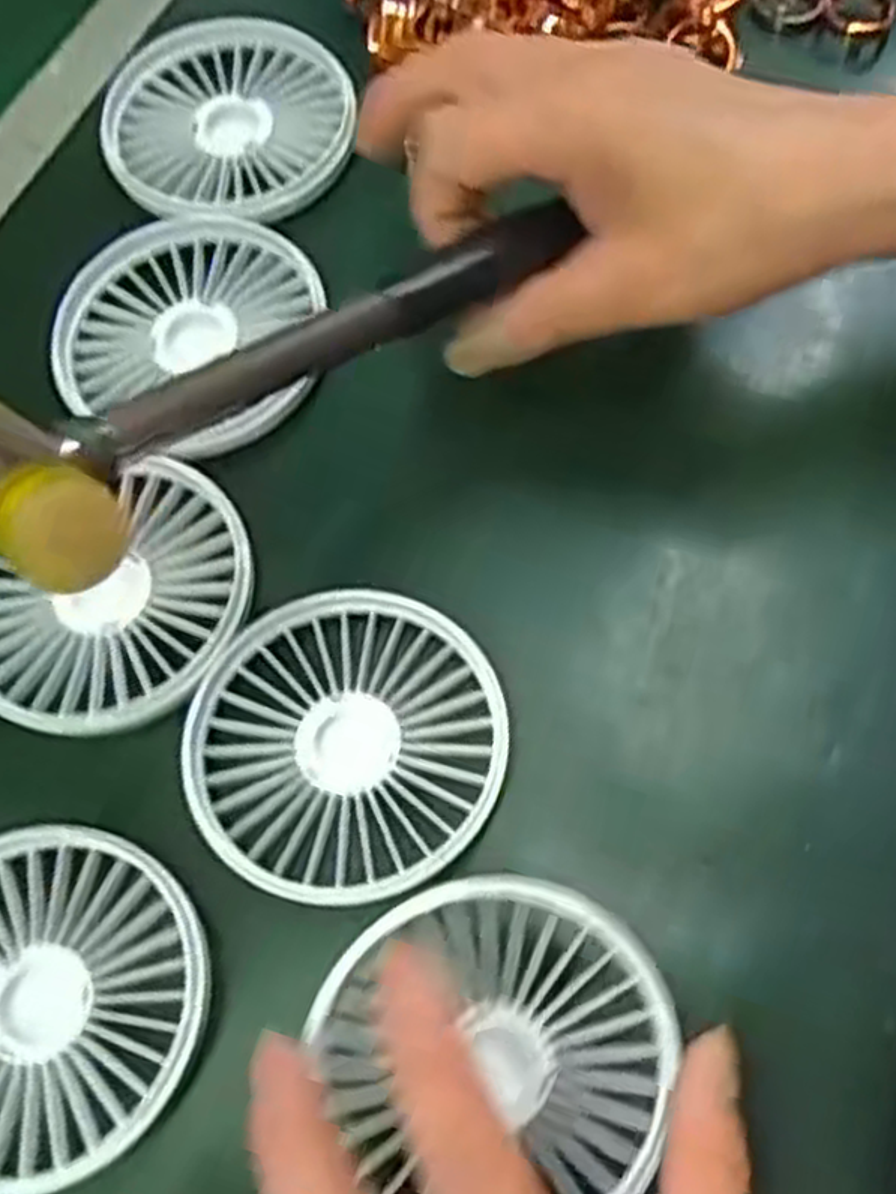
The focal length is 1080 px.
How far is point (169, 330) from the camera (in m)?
0.35
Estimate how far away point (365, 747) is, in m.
0.30
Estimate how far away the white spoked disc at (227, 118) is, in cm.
39.2
